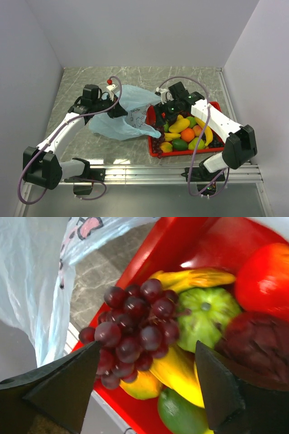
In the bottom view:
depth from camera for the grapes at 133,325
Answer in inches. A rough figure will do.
It's roughly 6in from the lens.

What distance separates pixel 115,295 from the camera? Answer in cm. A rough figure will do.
It's 18cm away.

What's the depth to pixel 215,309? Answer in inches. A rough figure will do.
Somewhere near 7in.

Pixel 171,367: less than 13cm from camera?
no

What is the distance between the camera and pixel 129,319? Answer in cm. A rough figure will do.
Roughly 17cm.

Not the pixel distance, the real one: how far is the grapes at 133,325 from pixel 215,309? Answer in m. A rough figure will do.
About 0.08m, straight-line.

